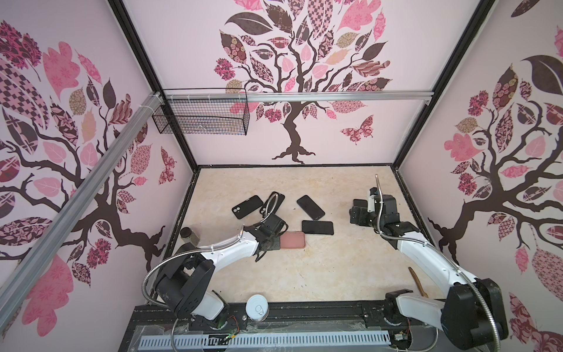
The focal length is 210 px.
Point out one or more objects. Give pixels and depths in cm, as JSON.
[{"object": "black phone case", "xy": [244, 208], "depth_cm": 105.1}, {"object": "white round can", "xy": [257, 307], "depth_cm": 72.2}, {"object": "black wire basket", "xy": [226, 117], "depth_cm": 82.1}, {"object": "black smartphone", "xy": [305, 202], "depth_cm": 108.2}, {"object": "white slotted cable duct", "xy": [380, 338], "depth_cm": 71.9}]
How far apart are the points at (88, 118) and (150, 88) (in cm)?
34.3
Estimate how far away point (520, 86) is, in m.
0.617
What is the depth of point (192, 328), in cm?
72.6
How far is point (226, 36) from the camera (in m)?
0.773
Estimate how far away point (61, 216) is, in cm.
51.3
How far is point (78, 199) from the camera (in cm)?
54.6
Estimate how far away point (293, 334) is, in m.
0.720
